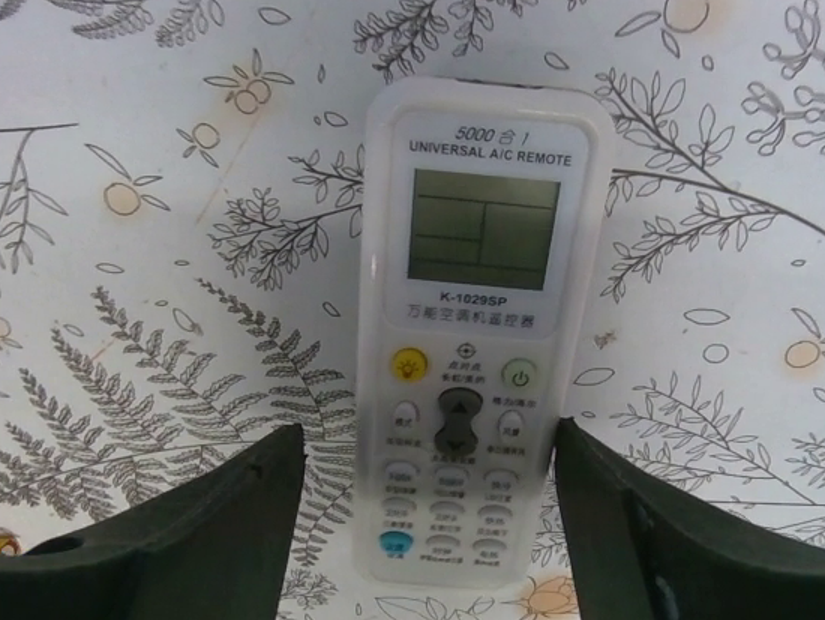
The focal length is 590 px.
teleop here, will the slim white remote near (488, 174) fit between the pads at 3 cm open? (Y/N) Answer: N
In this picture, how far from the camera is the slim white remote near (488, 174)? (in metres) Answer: Looking through the camera, the slim white remote near (488, 174) is about 0.116 m away.
